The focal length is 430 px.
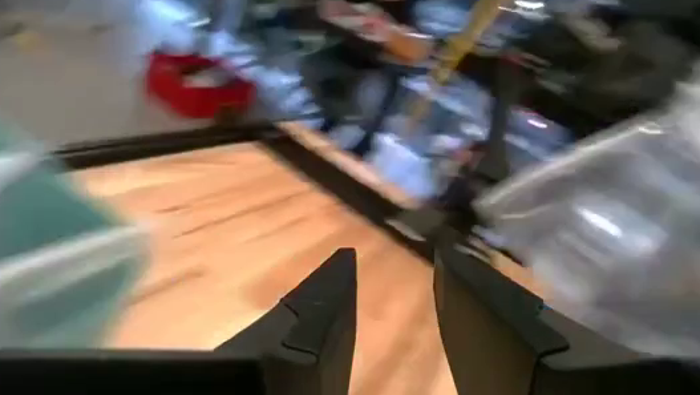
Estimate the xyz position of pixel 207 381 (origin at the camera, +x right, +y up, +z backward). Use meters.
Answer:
(-0.012, -0.015, -0.035)

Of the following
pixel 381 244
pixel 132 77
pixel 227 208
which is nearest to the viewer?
pixel 227 208

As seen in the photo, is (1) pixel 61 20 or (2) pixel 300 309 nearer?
(2) pixel 300 309

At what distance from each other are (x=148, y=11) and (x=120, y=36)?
2.299 ft

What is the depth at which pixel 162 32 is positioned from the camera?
330.9cm

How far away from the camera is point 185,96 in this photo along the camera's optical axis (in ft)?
7.361

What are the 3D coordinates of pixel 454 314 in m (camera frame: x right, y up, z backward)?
(0.020, -0.023, -0.085)

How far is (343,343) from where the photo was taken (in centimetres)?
7.9

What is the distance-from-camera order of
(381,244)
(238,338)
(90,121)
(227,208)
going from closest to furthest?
(238,338), (227,208), (381,244), (90,121)

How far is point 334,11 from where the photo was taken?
202.1 cm

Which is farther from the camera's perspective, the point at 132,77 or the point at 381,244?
the point at 132,77

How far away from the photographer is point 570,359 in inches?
2.13

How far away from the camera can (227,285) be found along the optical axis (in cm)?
42.2

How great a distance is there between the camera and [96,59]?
2.509 m

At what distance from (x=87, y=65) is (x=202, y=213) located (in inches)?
95.83

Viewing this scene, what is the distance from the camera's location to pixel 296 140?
0.767m

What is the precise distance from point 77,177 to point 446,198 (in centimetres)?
45.1

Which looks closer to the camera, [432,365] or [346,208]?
[432,365]

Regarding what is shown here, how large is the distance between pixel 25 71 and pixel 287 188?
2.184m

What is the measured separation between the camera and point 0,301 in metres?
0.180

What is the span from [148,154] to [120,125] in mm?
1689

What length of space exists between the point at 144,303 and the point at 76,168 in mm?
219

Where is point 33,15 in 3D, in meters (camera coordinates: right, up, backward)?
(-2.037, 1.171, -2.697)
